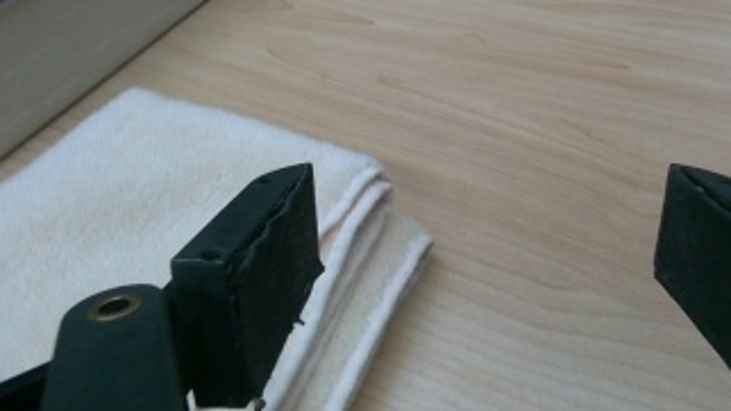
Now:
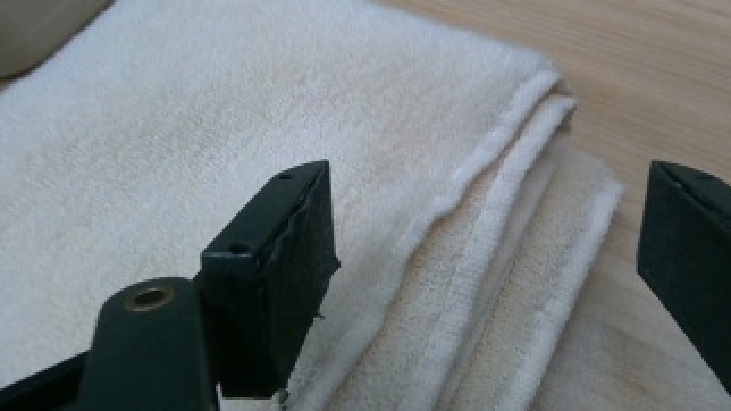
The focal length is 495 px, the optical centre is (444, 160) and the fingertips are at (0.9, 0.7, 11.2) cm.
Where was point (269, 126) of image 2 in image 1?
[194, 206]
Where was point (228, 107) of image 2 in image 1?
[166, 195]
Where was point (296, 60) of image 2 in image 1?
[214, 163]
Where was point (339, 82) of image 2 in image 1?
[243, 177]
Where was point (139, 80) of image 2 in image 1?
[102, 178]
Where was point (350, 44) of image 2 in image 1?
[252, 152]
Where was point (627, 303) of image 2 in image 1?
[440, 316]
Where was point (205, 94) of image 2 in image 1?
[150, 186]
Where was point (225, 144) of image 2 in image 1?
[164, 219]
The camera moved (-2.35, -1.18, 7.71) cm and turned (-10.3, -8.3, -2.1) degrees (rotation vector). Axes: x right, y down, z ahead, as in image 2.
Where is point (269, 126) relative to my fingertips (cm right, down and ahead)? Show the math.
In image 1: (194, 206)
Lens distortion: small, but the shift is too small to rely on once the turn is undone
Depth by eye: about 12.7 cm
Right of the camera = (x - centre x) * depth / focal length = (269 - 444) * 12.7 / 495 = -4.5 cm
Down from the camera = (y - centre y) * depth / focal length = (126 - 160) * 12.7 / 495 = -0.9 cm
From the fingertips = (right, down, depth) - fingertips = (-4.5, -0.9, 12.7) - (0.9, 0.7, 11.2) = (-5.4, -1.6, 1.5) cm
Between the fingers? no
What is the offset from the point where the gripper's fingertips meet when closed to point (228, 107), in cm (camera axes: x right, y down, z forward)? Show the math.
In image 1: (166, 195)
Lens distortion: small
Corrected for the turn = (166, 195) rotated by (10.3, 8.3, 2.1) degrees = (253, 98)
Disparity in x = 253 - 228 = 25 px
Pixels from centre = 253 - 444 = -191 px
Depth = (focal length * move right - pixels from centre * move ahead) / disparity = (495 * (-2.35) - (-191) * 7.71) / 25 = (-1163.25 - (-1472.61)) / 25 = 309.36 / 25 = 12.4 cm
Right of the camera = (x - centre x) * depth / focal length = (228 - 444) * 12.4 / 495 = -5.4 cm
Down from the camera = (y - centre y) * depth / focal length = (107 - 160) * 12.4 / 495 = -1.3 cm
From the fingertips = (right, down, depth) - fingertips = (-5.4, -1.3, 12.4) - (0.9, 0.7, 11.2) = (-6.3, -2.0, 1.2) cm
Between the fingers? no
